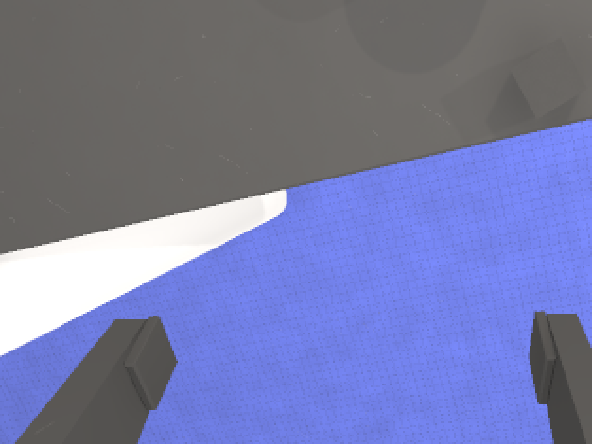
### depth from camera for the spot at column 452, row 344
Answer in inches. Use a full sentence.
The camera sees the spot at column 452, row 344 at a depth of 44.5in.

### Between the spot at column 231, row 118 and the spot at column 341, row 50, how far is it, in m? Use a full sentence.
The spot at column 231, row 118 lies at a distance from the spot at column 341, row 50 of about 0.096m.

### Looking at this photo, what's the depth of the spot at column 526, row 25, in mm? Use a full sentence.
From where the picture was taken, the spot at column 526, row 25 is about 372mm away.

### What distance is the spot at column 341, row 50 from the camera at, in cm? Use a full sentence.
The camera is separated from the spot at column 341, row 50 by 42.1cm.

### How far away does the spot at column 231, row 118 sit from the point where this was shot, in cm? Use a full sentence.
The spot at column 231, row 118 lies at roughly 46.2cm from the camera.

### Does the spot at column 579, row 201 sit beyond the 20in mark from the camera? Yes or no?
Yes.

